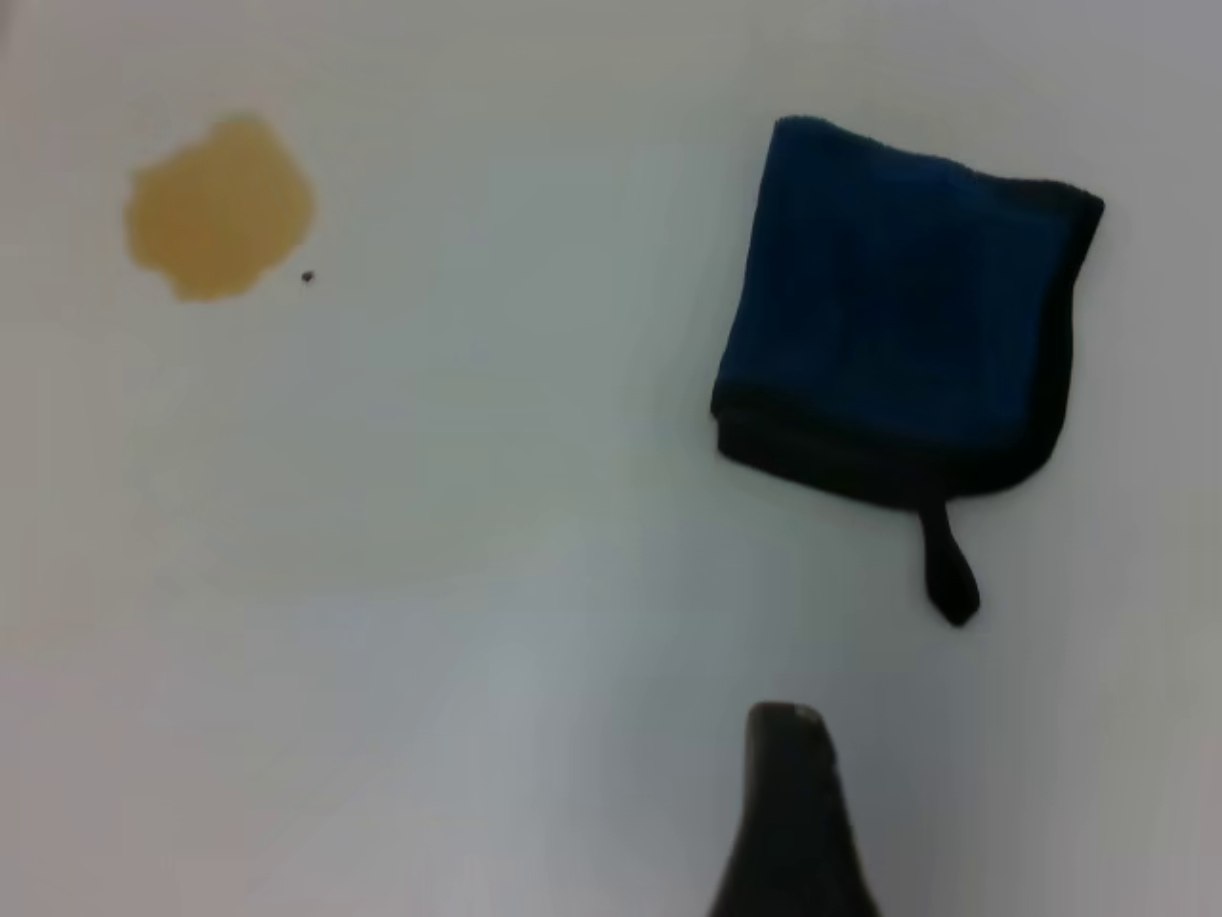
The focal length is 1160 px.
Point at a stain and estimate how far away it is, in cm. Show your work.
Pixel: (218, 211)
Endpoints: (138, 263), (297, 166)
Size in pixels = √((297 - 138)² + (263 - 166)²) = 186 px
Actual size ≈ 6.4 cm
Depth = focal length · actual size / size in pixels = 1160 · 6.4 / 186 = 39.9 cm
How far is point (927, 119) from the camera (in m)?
0.42
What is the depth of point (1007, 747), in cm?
35.7
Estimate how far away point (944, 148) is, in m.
0.41
